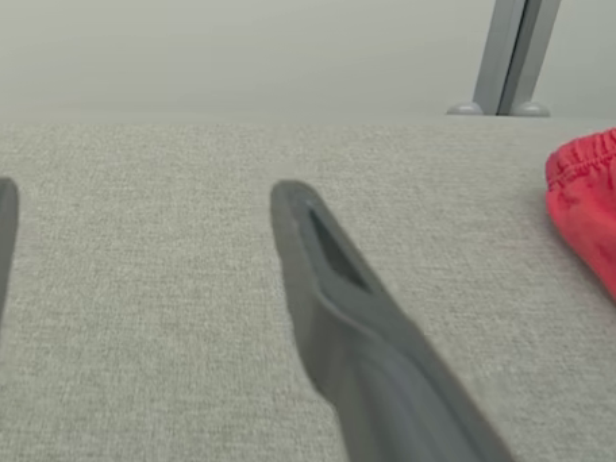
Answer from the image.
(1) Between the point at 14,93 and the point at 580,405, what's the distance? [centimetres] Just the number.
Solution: 66.1
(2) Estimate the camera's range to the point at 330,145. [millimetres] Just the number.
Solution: 403
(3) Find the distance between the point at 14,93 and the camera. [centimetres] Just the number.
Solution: 71.0
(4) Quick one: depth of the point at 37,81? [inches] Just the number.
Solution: 27.7
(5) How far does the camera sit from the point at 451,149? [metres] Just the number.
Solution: 0.410
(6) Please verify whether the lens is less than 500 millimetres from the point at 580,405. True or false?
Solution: True.
